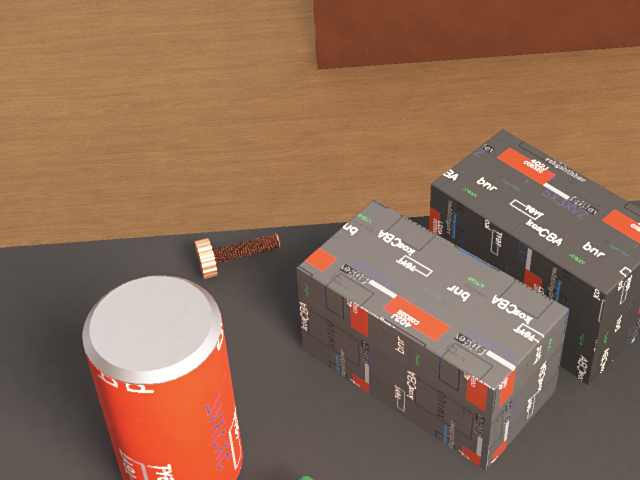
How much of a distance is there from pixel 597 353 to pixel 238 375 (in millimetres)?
203

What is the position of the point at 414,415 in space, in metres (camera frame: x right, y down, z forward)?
(0.052, 0.097, 0.666)

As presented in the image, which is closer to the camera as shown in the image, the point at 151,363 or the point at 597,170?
the point at 151,363

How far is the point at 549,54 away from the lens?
2.35 metres

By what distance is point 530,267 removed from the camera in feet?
2.17

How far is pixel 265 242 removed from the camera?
750 millimetres

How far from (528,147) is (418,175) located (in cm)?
143.1

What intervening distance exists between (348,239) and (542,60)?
1.75 m

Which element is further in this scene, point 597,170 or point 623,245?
point 597,170

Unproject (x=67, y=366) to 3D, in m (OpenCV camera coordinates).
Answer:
(-0.148, 0.074, 0.710)

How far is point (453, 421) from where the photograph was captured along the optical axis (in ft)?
2.10

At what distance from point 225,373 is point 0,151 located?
1.73 m

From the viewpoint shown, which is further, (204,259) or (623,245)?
(204,259)

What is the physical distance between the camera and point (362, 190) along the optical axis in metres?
2.11

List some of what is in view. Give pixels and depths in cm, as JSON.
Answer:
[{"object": "can", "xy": [164, 380], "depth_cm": 55.2}]

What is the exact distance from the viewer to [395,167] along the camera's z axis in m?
2.15

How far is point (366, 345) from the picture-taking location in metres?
0.66

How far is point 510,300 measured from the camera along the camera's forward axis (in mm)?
634
